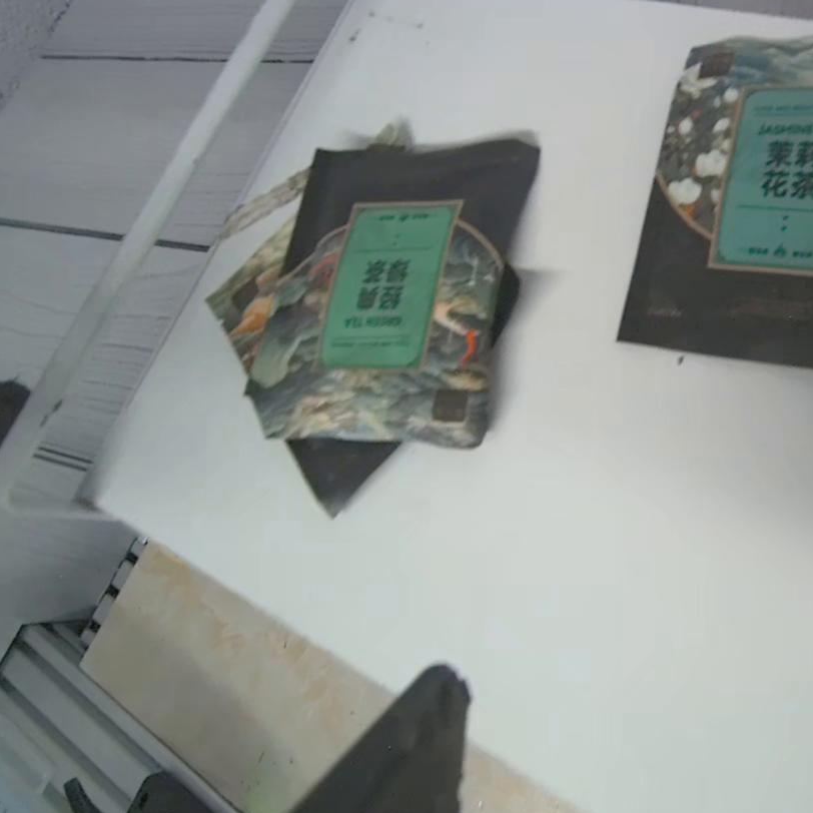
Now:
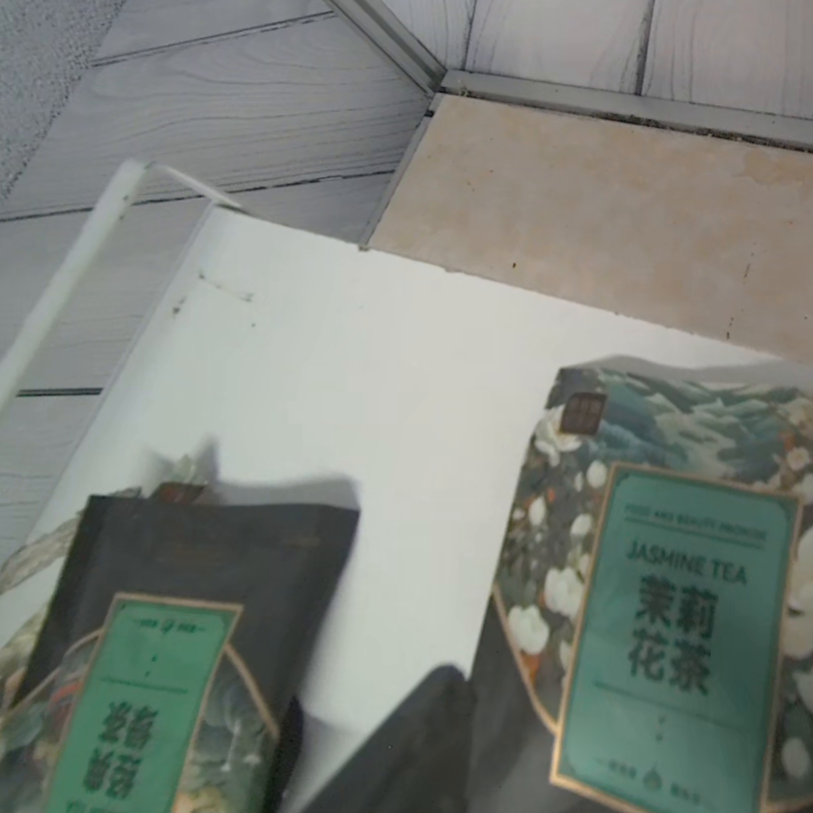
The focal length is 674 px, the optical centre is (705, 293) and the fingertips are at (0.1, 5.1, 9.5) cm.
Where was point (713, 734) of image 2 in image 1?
out of view
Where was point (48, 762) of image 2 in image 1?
[321, 303]
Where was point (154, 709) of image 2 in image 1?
[406, 260]
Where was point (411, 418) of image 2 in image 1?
[574, 89]
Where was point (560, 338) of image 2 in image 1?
[686, 35]
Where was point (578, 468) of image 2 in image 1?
[716, 94]
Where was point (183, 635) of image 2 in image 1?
[418, 220]
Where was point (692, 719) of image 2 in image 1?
[806, 213]
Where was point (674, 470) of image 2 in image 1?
[788, 84]
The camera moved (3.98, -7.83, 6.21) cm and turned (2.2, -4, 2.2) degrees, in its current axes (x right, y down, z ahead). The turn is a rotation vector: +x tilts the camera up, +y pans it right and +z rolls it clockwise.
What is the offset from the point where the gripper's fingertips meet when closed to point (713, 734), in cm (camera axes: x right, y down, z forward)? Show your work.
Same point in image 1: out of view, so can't triangulate
Depth by eye ≈ 10.8 cm
Right of the camera ≈ 0.1 cm
Down from the camera ≈ 6.6 cm
Offset = (right, down, depth) − fingertips = (0.1, 6.6, 10.8) − (0.1, 5.1, 9.5) = (0.0, 1.5, 1.3) cm
Would closing now pinch that exact spot? no
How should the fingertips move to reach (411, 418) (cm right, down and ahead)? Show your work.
Same point in image 1: (574, 89)
Lens distortion: small, but non-square pixels can throw off triangulation
Depth by eye ≈ 15.6 cm
Right of the camera ≈ -6.8 cm
Down from the camera ≈ 2.7 cm
Offset = (right, down, depth) − fingertips = (-6.8, 2.7, 15.6) − (0.1, 5.1, 9.5) = (-6.9, -2.4, 6.1) cm
Would closing now pinch that exact spot? no
